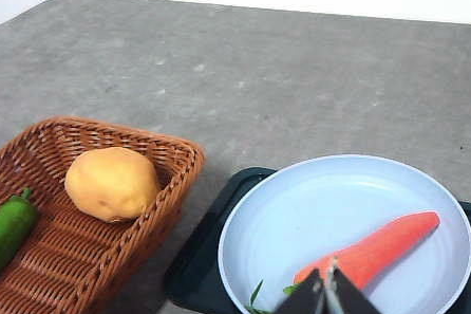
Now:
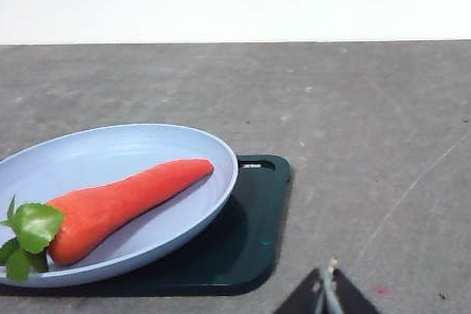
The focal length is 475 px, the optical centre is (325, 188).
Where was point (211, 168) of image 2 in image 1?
[438, 222]
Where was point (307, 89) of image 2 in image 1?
out of view
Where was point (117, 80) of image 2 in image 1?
[325, 69]
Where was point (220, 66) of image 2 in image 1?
[425, 57]
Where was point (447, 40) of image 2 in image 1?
out of view
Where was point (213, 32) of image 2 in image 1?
[417, 8]
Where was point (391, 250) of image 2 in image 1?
out of view
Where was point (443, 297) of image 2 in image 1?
out of view
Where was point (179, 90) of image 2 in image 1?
[386, 90]
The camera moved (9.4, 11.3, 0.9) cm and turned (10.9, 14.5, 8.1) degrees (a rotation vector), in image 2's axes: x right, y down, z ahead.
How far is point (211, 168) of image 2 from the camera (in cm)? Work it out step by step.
Match in image 1: (438, 222)
Lens distortion: small
Corrected for the turn = (438, 222) rotated by (-10.9, -14.5, -8.1) degrees = (327, 305)
Disparity in y = 305 - 168 = 137 px
Pixels from centre = 305 - 188 = 117 px
Depth = (focal length * move down - pixels from centre * move ahead) / disparity = (475 * 11.3 - 117 * 0.9) / 137 = (5367.5 - 105.3) / 137 = 5262.2 / 137 = 38.4 cm
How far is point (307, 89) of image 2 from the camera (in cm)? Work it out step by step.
Match in image 1: out of view, so can't triangulate
Depth by eye: about 57.1 cm
